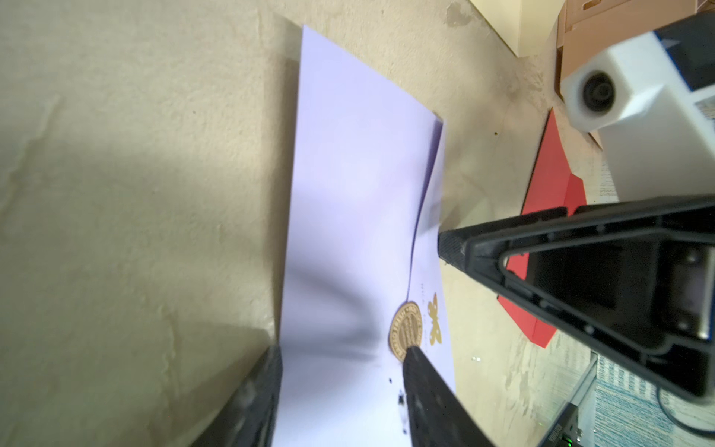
Question: camera to the spot at pixel (166, 223) distance pls
Use cm.
Answer: around 7 centimeters

Question: From this vantage point, how far off is the spot at pixel (307, 220)? Use cm.
Answer: around 10 centimeters

Question: What depth would a depth sensor at the camera report for the spot at pixel (424, 363)? Use cm.
Answer: around 9 centimeters

Question: So how far away from us is the spot at pixel (369, 68) in this picture? Use cm.
Answer: around 12 centimeters

